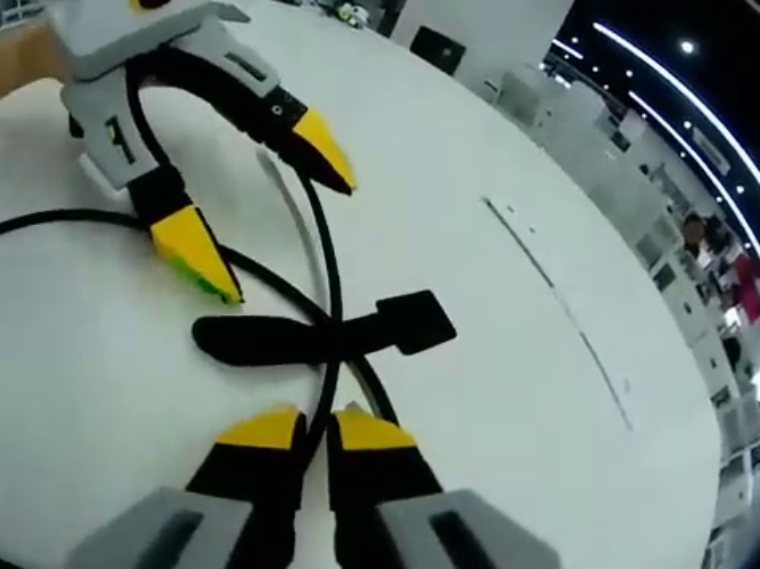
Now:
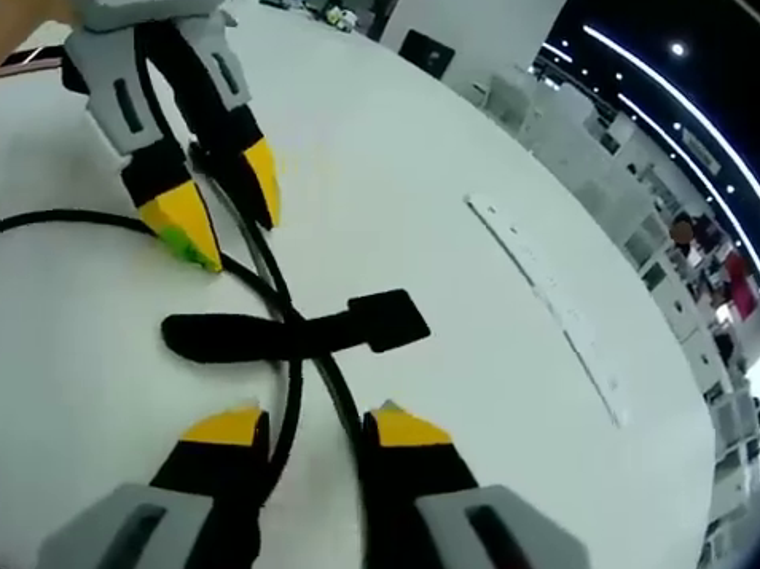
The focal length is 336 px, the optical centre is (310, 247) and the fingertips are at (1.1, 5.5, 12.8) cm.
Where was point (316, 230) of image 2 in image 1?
[342, 230]
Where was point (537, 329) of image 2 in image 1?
[553, 330]
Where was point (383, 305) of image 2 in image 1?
[410, 306]
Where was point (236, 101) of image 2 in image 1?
[266, 86]
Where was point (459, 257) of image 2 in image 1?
[481, 257]
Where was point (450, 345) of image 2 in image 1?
[473, 346]
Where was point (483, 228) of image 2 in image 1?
[502, 228]
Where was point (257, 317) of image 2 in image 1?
[290, 320]
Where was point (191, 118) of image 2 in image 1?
[222, 108]
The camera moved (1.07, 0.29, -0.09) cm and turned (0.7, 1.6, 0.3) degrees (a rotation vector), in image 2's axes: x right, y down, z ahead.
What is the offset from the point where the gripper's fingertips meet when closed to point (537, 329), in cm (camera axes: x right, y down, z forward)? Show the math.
Match in image 1: (553, 330)
Lens distortion: too large to triangulate
Estimated depth ≈ 22.4 cm
Right of the camera ≈ 18.6 cm
Down from the camera ≈ 6.7 cm
From the fingertips = (right, down, depth) - fingertips = (18.6, 6.7, 22.4) - (1.1, 5.5, 12.8) = (17.5, 1.2, 9.6) cm
If I closed now, would that point be between the fingertips? no
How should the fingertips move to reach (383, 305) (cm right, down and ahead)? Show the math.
Match in image 1: (410, 306)
Lens distortion: too large to triangulate
Estimated depth ≈ 18.9 cm
Right of the camera ≈ 4.2 cm
Down from the camera ≈ 3.4 cm
From the fingertips = (right, down, depth) - fingertips = (4.2, 3.4, 18.9) - (1.1, 5.5, 12.8) = (3.1, -2.1, 6.1) cm
If I closed now, would that point be between the fingertips? no
